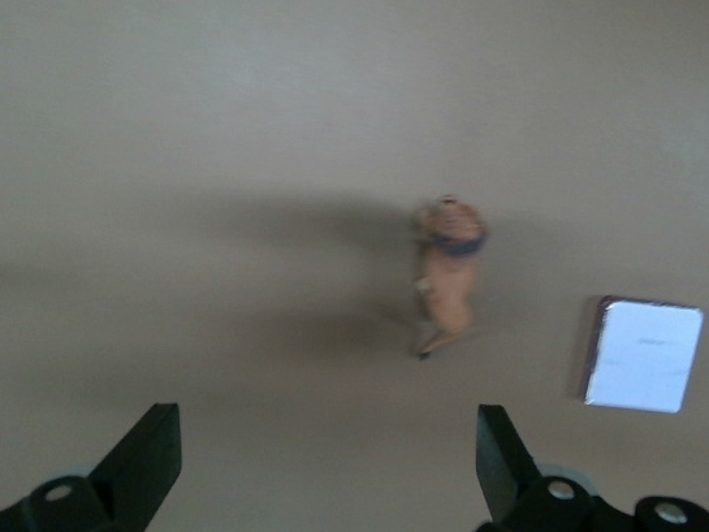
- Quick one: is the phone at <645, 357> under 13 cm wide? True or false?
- True.
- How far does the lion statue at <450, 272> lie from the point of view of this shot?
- I'd estimate 32.0 cm.
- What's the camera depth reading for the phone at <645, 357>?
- I'd say 38.8 cm.
